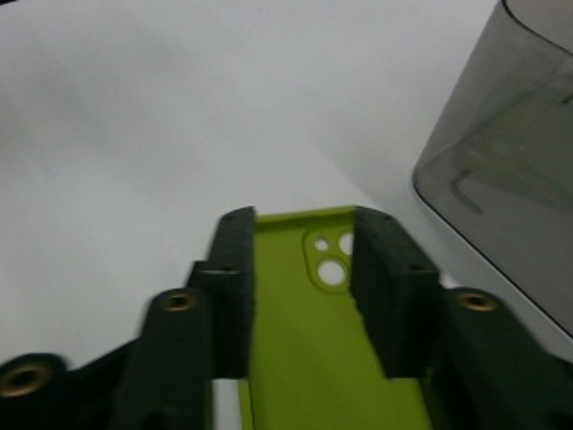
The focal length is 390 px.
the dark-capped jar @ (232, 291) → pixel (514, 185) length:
not visible
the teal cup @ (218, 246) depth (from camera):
not visible
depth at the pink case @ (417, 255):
not in the image
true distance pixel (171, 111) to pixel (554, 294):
217 millimetres
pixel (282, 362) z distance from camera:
161 millimetres
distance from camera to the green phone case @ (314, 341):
166 millimetres
